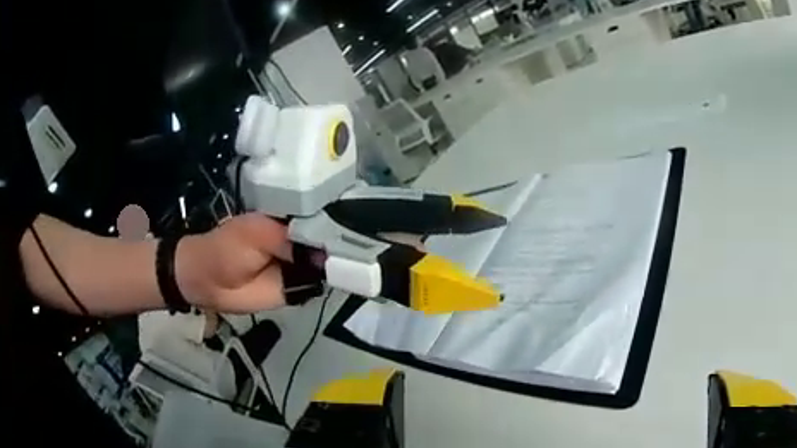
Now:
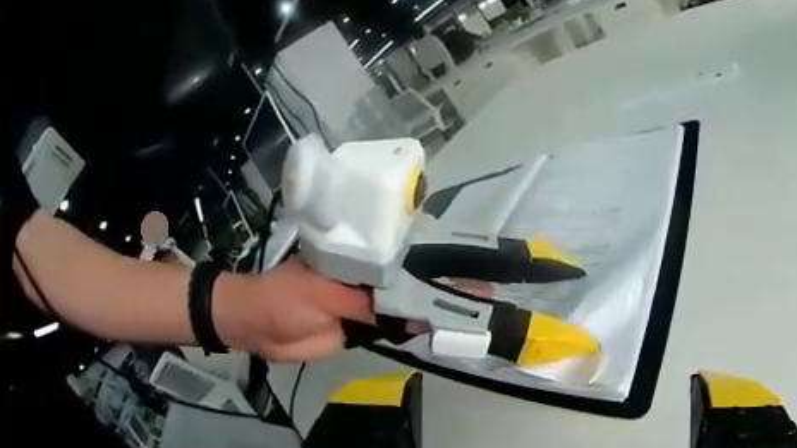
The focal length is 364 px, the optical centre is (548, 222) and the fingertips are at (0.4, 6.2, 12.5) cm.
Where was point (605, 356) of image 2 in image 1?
[596, 354]
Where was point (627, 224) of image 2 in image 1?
[620, 238]
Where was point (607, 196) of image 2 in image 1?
[600, 213]
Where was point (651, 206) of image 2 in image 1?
[641, 223]
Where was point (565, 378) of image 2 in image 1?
[559, 374]
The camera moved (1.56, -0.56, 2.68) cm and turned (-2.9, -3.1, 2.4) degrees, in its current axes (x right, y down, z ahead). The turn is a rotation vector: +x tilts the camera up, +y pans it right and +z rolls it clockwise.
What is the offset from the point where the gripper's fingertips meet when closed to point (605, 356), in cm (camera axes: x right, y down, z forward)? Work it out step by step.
Same point in image 1: (596, 354)
Lens distortion: small
With the camera's turn undone = (596, 354) rotated by (2.9, 3.1, -2.4) degrees = (620, 332)
Disparity in y = 332 - 356 = -24 px
Pixels from centre = 332 - 222 = 110 px
Depth = (focal length · move down - pixels from centre · move ahead) / disparity = (364 · (-0.56) - 110 · 2.68) / (-24) = (-203.84 - 294.8) / (-24) = -498.64 / (-24) = 20.8 cm
Right of the camera ≈ 3.5 cm
Down from the camera ≈ 8.1 cm
Offset = (right, down, depth) - fingertips = (3.5, 8.1, 20.8) - (0.4, 6.2, 12.5) = (3.1, 1.9, 8.3) cm
Between the fingers? no
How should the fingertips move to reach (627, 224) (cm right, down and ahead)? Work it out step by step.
Same point in image 1: (620, 238)
Lens distortion: too large to triangulate
Depth ≈ 29.4 cm
Right of the camera ≈ 6.6 cm
Down from the camera ≈ 0.1 cm
Offset = (right, down, depth) - fingertips = (6.6, 0.1, 29.4) - (0.4, 6.2, 12.5) = (6.2, -6.1, 16.9) cm
Between the fingers? no
